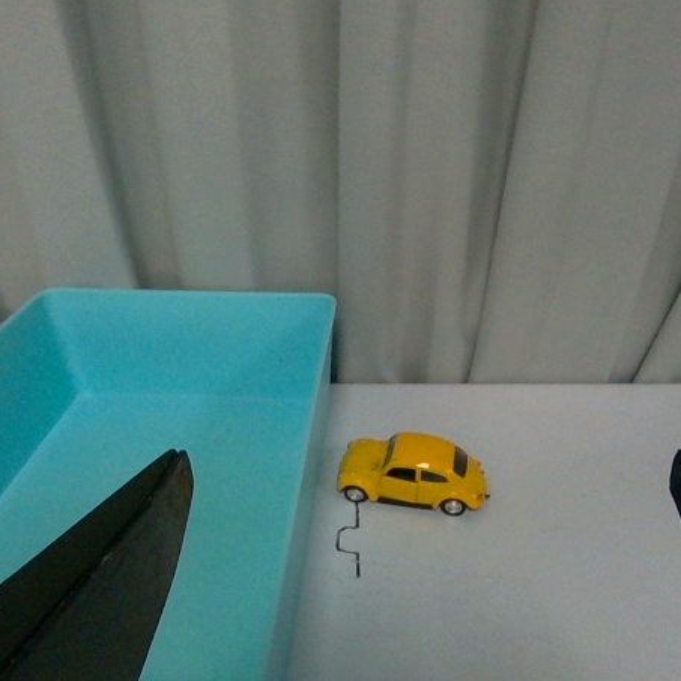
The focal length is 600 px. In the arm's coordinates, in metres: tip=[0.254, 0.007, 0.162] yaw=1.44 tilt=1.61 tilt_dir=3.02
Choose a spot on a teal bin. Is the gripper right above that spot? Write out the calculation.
Teal bin: at (116, 456)
Spot straight below the gripper: below the image
Gap right in the image ≈ -0.200 m
Gap up in the image ≈ 0.286 m
Image right, in the arm's axes = (cos(yaw), sin(yaw)) = (cos(1.44), sin(1.44)) = (0.130, 0.991)
Image up, in the arm's axes = (-sin(yaw), cos(yaw)) = (-0.991, 0.130)
Move = gap right * image right + gap up * image up = -0.200 * (0.130, 0.991) + 0.286 * (-0.991, 0.130) = (-0.309, -0.161) m
Goal = tip + move = (0.254, 0.007) + (-0.309, -0.161) = (-0.055, -0.154) m
Length of the move = sqrt((-0.309)^2 + (-0.161)^2) = 0.348 m
Lined up (within 0.02 m)? 0.348 >= 0.02, so no
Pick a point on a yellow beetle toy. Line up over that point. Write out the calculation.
Yellow beetle toy: at (414, 472)
Spot straight below the gripper: below the image
Gap right in the image ≈ 0.027 m
Gap up in the image ≈ 0.242 m
Image right, in the arm's axes = (cos(yaw), sin(yaw)) = (cos(1.44), sin(1.44)) = (0.130, 0.991)
Image up, in the arm's axes = (-sin(yaw), cos(yaw)) = (-0.991, 0.130)
Move = gap right * image right + gap up * image up = 0.027 * (0.130, 0.991) + 0.242 * (-0.991, 0.130) = (-0.236, 0.058) m
Goal = tip + move = (0.254, 0.007) + (-0.236, 0.058) = (0.018, 0.065) m
Length of the move = sqrt((-0.236)^2 + 0.058^2) = 0.243 m
Lined up before the move (within 0.02 m)? 0.243 >= 0.02, so no
